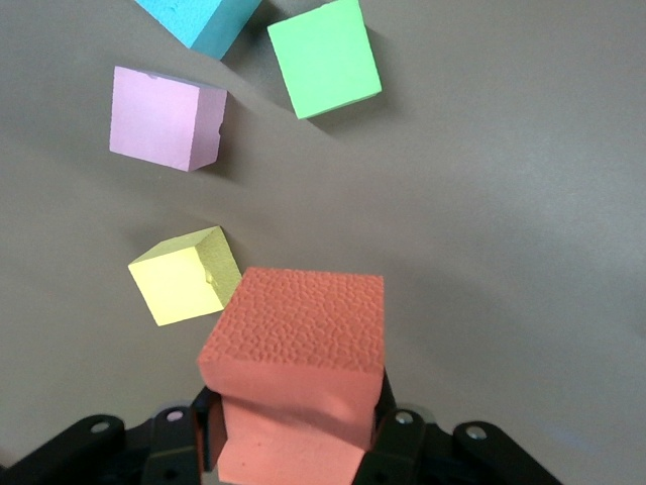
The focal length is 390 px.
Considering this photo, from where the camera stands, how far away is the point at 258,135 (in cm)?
33.2

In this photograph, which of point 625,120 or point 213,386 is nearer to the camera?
point 213,386

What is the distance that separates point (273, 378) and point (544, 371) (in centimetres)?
36.3

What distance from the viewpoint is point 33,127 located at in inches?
13.57

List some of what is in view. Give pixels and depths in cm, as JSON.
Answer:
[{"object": "yellow block", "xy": [187, 275], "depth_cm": 31.6}, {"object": "orange-red block", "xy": [298, 354], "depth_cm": 11.8}, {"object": "green block", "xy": [323, 59], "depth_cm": 25.3}]

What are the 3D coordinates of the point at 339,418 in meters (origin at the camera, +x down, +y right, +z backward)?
(0.054, 0.004, -0.122)

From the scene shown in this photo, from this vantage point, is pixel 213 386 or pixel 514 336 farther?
pixel 514 336

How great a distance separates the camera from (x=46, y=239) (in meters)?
0.38

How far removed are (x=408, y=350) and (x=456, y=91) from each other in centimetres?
24.0

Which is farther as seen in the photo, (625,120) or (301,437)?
(625,120)

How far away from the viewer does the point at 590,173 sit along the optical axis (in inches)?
12.57

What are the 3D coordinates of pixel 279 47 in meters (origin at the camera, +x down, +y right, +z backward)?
(-0.129, -0.031, -0.253)

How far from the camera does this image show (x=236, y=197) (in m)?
0.35

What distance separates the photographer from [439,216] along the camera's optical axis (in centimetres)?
34.2

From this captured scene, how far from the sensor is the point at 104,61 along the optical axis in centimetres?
32.2

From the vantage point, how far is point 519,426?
40.8 centimetres

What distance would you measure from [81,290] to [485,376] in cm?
41.9

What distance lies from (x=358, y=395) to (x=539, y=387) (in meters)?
0.35
